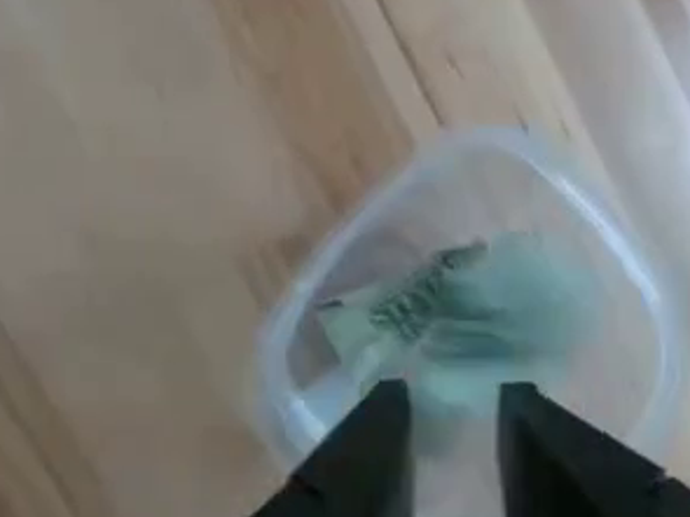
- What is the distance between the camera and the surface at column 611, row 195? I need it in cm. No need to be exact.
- Roughly 23 cm
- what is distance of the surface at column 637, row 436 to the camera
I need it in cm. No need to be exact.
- Roughly 22 cm
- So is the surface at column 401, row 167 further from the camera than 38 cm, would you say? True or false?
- False
